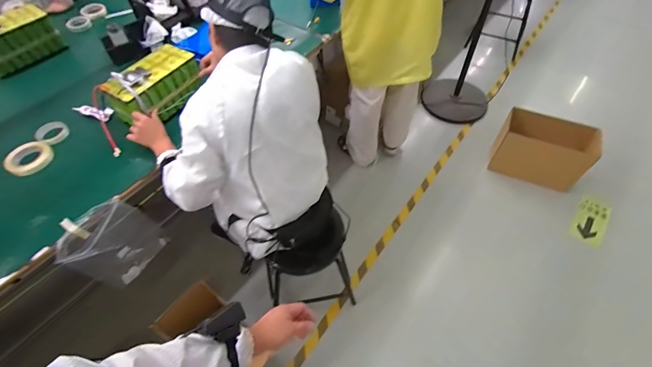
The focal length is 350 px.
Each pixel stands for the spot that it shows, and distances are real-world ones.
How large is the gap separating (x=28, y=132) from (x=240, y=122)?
0.852 m

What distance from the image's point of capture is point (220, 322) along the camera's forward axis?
552 millimetres

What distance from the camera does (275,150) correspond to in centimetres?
96.1

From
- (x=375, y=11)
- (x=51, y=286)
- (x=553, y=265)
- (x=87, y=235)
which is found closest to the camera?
(x=87, y=235)

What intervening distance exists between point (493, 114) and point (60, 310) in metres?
2.373

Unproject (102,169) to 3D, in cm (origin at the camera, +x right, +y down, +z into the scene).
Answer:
(-72.1, -4.4, 111.7)

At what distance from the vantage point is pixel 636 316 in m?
1.815

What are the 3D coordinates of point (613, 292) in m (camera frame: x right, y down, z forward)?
(1.656, 0.625, 1.999)

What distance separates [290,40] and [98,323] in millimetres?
1495

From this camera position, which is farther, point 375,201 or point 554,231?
point 375,201

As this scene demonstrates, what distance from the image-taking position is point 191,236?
170.9 centimetres

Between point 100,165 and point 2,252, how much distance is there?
34.2 centimetres

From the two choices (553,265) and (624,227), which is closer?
(553,265)

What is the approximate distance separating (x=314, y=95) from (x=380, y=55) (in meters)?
0.501

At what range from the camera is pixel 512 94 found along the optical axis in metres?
2.059

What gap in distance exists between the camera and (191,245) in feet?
5.570

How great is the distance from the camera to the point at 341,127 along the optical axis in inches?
81.13

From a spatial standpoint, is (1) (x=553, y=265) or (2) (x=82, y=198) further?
(1) (x=553, y=265)

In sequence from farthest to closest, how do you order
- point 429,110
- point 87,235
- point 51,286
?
point 429,110, point 51,286, point 87,235

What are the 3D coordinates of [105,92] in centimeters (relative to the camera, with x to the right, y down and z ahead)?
(-68.0, -28.2, 107.0)

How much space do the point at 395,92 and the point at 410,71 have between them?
0.157 metres

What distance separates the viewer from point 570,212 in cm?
166.6

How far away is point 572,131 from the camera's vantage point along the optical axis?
1601 millimetres
